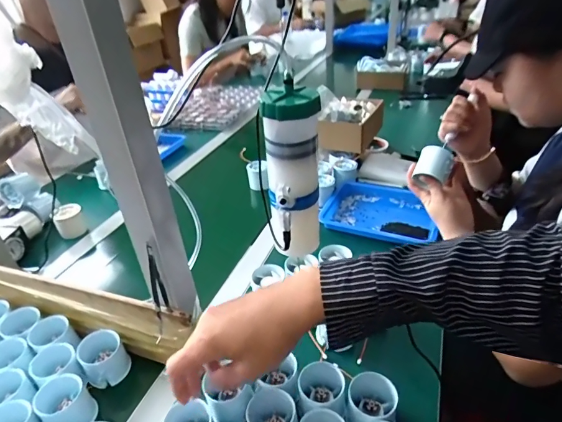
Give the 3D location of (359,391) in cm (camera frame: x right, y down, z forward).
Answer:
(9.1, 21.0, 45.3)

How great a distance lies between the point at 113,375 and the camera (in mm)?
506

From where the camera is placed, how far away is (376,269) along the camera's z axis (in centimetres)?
34.0

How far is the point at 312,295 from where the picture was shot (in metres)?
0.338

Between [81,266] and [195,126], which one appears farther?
[195,126]

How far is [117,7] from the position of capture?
1.031 ft

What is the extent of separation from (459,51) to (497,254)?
4.466ft

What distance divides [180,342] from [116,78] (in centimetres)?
31.1

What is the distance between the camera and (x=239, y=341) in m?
0.341

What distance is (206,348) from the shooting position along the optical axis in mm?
341

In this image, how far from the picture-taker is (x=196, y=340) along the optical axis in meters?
0.345

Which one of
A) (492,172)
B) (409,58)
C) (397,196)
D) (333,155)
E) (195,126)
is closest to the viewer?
(492,172)

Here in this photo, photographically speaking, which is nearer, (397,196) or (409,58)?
(397,196)

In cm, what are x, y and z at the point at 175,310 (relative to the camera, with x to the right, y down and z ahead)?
(-12.5, 11.7, 45.9)

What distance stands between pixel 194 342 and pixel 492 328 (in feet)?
0.869

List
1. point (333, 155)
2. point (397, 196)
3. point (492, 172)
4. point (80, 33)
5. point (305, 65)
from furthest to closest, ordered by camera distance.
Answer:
point (305, 65) > point (333, 155) > point (397, 196) > point (492, 172) > point (80, 33)

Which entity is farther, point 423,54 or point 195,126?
point 423,54

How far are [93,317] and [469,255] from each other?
47.1 centimetres

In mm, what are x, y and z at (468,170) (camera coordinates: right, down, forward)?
(327, -70, 678)

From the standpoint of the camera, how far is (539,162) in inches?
26.67

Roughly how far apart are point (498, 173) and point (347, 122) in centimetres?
33.7

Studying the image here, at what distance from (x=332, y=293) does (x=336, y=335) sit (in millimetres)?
39

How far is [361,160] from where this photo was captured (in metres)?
0.974
